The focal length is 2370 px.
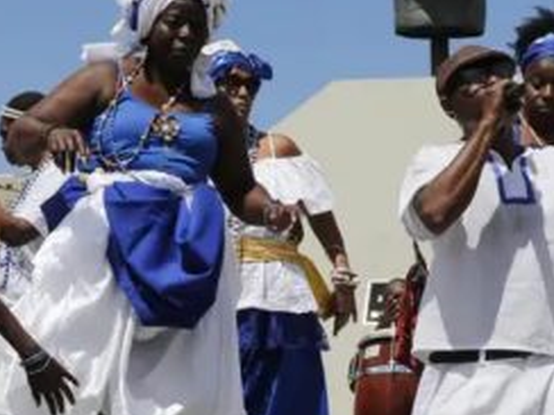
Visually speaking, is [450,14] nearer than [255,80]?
No

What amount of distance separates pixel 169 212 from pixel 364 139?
1346 cm

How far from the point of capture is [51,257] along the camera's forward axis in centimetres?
768

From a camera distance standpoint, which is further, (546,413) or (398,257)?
(398,257)

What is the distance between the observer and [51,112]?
304 inches

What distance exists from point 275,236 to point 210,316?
146 cm

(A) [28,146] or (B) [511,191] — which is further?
(A) [28,146]

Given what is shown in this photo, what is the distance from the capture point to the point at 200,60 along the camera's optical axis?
781 centimetres

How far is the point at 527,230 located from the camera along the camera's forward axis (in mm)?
6454

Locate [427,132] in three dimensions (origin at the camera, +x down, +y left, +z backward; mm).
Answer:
(-655, -1319, -20718)

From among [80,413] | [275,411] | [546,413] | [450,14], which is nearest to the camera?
[546,413]

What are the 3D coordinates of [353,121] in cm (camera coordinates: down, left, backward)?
(-77, -68, -2116)

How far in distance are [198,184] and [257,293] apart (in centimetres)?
139

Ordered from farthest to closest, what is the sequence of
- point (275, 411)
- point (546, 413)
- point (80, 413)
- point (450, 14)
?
point (450, 14) → point (275, 411) → point (80, 413) → point (546, 413)

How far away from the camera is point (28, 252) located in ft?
34.0

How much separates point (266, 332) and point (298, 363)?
18 centimetres

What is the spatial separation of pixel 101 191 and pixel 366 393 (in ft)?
17.5

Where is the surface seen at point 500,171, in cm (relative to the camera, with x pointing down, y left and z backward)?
(-10, -61, -645)

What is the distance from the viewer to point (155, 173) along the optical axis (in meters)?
7.61

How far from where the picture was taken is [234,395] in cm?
773

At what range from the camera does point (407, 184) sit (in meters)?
6.49

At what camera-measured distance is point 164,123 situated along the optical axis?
7641 mm

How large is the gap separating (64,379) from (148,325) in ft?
2.06
